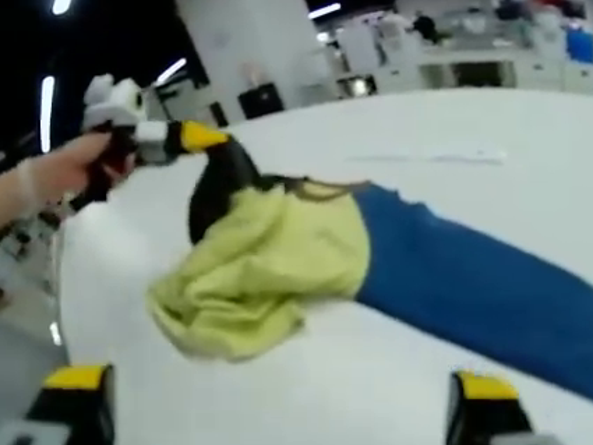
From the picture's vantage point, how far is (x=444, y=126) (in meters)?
0.562

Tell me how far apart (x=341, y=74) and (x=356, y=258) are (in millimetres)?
2609

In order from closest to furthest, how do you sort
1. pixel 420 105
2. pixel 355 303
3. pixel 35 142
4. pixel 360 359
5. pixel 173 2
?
pixel 360 359
pixel 355 303
pixel 420 105
pixel 173 2
pixel 35 142

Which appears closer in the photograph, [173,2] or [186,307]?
[186,307]

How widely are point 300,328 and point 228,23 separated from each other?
3305 millimetres

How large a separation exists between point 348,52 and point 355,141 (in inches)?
82.64

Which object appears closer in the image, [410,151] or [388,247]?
[388,247]

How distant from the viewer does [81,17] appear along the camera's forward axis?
238.7 cm

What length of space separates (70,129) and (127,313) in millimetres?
5635

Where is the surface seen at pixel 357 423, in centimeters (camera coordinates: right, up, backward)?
(4.3, -13.2, -15.8)

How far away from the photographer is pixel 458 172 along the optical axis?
0.383 meters

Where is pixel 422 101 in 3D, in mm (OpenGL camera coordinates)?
(396, 379, -801)

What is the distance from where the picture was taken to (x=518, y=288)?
193mm

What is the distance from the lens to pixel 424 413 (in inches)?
5.79

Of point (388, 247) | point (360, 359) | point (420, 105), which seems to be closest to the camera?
point (360, 359)

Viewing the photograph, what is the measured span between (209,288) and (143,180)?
119.3 centimetres

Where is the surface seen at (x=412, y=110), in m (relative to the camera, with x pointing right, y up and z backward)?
(0.327, 0.313, -0.735)

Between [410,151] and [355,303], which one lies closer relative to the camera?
[355,303]

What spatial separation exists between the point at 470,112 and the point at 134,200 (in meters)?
1.090

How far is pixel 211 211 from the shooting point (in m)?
0.342

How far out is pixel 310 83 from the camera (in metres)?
2.673

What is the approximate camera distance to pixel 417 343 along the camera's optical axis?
19.6cm

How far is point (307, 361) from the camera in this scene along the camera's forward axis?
216 mm
